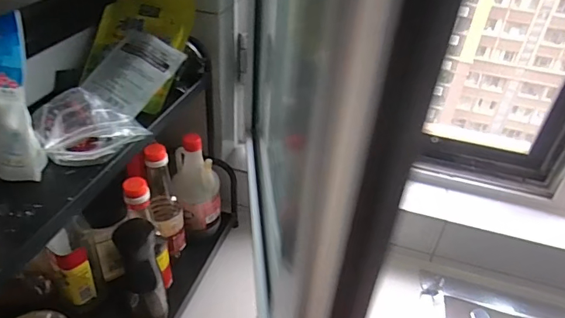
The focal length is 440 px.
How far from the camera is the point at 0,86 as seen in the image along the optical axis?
0.462m

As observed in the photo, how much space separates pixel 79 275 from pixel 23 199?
0.695 ft

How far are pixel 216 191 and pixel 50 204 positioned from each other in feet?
1.052

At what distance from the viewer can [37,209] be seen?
481 mm

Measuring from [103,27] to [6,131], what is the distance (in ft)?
0.909

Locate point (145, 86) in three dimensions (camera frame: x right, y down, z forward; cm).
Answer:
(-18.9, -10.1, 60.6)

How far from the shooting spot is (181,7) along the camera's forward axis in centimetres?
65.9

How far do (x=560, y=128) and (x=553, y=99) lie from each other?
0.192ft

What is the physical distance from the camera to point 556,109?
0.807 m

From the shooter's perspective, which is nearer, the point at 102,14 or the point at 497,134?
the point at 102,14

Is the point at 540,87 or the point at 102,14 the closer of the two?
the point at 102,14

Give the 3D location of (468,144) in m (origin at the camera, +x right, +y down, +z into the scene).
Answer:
(0.394, -0.032, 0.932)

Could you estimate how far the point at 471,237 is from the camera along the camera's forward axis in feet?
2.741

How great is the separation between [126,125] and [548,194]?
0.789 m

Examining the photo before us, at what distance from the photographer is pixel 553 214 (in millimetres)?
859

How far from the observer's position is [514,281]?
2.746 feet

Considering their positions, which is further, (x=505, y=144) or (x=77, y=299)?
(x=505, y=144)

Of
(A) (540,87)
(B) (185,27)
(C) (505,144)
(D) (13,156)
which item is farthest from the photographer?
(C) (505,144)

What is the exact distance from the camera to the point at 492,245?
0.828m

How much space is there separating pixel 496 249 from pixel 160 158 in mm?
635

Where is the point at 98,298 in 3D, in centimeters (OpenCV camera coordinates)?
(-30.4, 23.1, 72.6)

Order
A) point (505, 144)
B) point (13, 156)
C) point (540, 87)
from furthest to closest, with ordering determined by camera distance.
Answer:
1. point (505, 144)
2. point (540, 87)
3. point (13, 156)

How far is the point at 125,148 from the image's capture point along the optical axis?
54.5 cm
